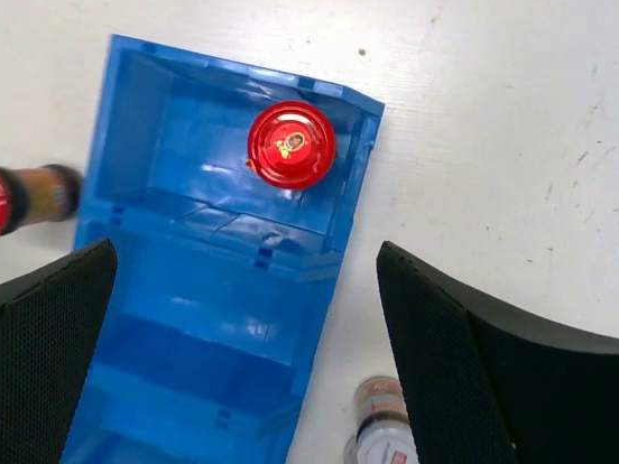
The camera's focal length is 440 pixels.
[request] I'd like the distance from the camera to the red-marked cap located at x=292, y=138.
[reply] about 32.7 cm
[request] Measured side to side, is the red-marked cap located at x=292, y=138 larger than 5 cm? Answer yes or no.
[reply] yes
